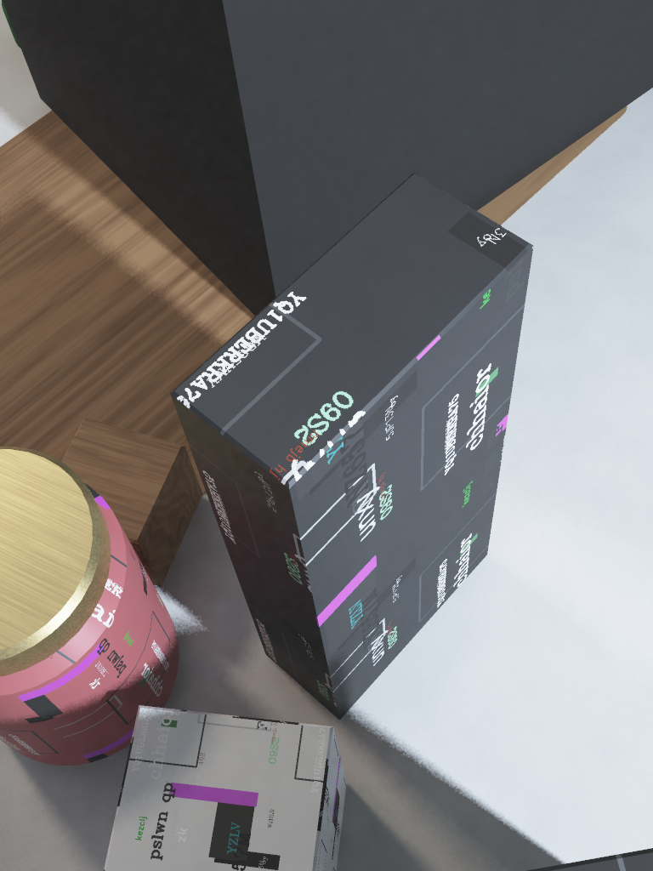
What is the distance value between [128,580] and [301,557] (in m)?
0.083

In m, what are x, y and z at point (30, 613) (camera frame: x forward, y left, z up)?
(0.290, 0.079, -0.048)

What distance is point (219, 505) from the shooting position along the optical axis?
0.278 metres

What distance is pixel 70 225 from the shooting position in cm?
50.0

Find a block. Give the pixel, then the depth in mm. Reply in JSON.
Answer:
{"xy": [139, 487], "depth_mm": 383}

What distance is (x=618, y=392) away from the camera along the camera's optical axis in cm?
43.7

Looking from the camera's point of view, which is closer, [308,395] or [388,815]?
[308,395]

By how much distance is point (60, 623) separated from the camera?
0.950ft

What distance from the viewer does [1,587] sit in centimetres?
29.4

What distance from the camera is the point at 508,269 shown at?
0.247m

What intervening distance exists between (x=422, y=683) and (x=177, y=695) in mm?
87

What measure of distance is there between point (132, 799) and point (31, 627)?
2.22 inches

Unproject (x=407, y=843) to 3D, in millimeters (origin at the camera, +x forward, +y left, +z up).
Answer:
(357, -27, -134)

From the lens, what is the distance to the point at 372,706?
1.249ft

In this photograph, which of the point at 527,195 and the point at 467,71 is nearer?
the point at 467,71

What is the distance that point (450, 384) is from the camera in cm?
26.2

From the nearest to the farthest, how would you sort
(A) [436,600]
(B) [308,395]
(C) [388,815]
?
1. (B) [308,395]
2. (C) [388,815]
3. (A) [436,600]

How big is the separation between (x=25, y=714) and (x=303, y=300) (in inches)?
6.16
